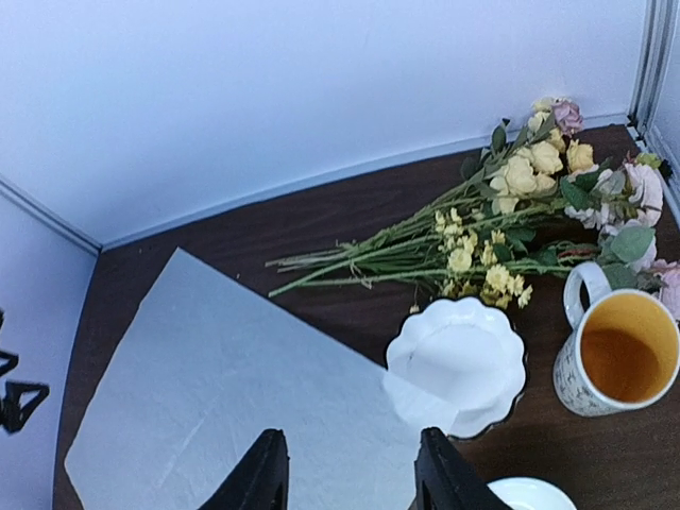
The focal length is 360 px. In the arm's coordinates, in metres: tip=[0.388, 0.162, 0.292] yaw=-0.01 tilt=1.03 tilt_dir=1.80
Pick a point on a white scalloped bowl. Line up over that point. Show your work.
White scalloped bowl: at (457, 350)
Going straight down, the gripper lands at: (456, 447)
Gap right in the image ≈ 0.011 m
Gap up in the image ≈ 0.099 m
Image right, in the arm's axes = (cos(yaw), sin(yaw)) = (cos(-0.01), sin(-0.01)) = (1.000, -0.010)
Image up, in the arm's axes = (-sin(yaw), cos(yaw)) = (0.010, 1.000)
Move = gap right × image right + gap up × image up = 0.011 × (1.000, -0.010) + 0.099 × (0.010, 1.000) = (0.012, 0.099) m
Target = tip + move = (0.388, 0.162) + (0.012, 0.099) = (0.400, 0.261) m
Distance to move = √(0.012² + 0.099²) = 0.100 m
Lined up before the move (within 0.02 m)? 0.100 ≥ 0.02, so no
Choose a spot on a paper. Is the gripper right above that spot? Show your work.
Paper: at (214, 367)
Going straight down, the gripper lands at: (456, 447)
Gap right in the image ≈ -0.312 m
Gap up in the image ≈ 0.113 m
Image right, in the arm's axes = (cos(yaw), sin(yaw)) = (cos(-0.01), sin(-0.01)) = (1.000, -0.010)
Image up, in the arm's axes = (-sin(yaw), cos(yaw)) = (0.010, 1.000)
Move = gap right × image right + gap up × image up = -0.312 × (1.000, -0.010) + 0.113 × (0.010, 1.000) = (-0.311, 0.116) m
Target = tip + move = (0.388, 0.162) + (-0.311, 0.116) = (0.077, 0.278) m
Distance to move = √((-0.311)² + 0.116²) = 0.332 m
Lined up (within 0.02 m)? 0.332 ≥ 0.02, so no
